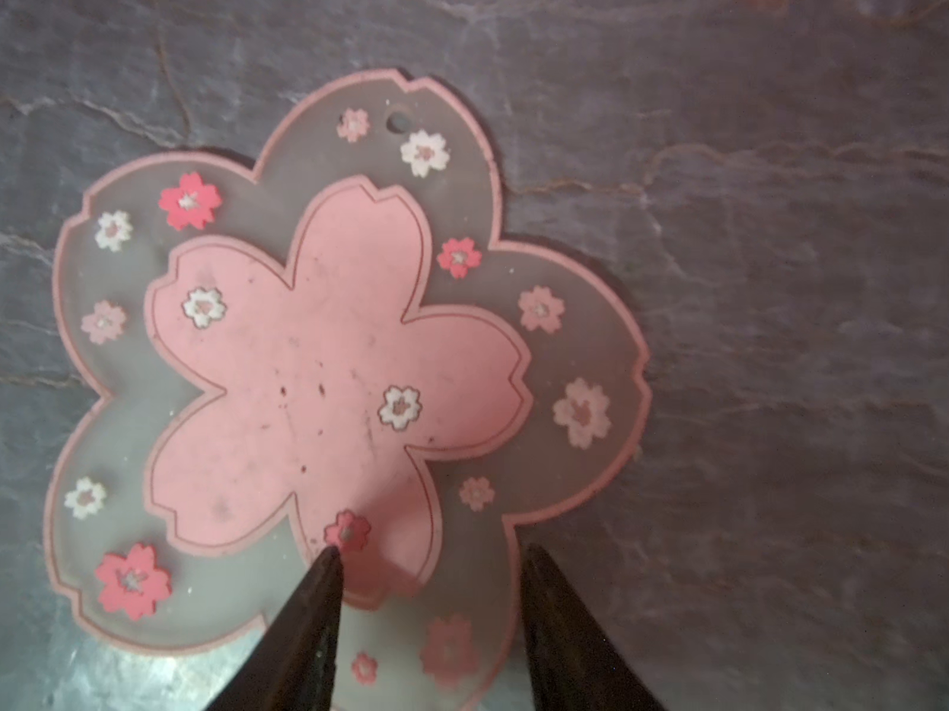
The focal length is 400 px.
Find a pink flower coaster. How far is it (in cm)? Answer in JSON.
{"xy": [361, 374], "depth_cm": 10.1}
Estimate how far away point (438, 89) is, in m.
0.109
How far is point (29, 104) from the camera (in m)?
0.112
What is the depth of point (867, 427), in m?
0.101
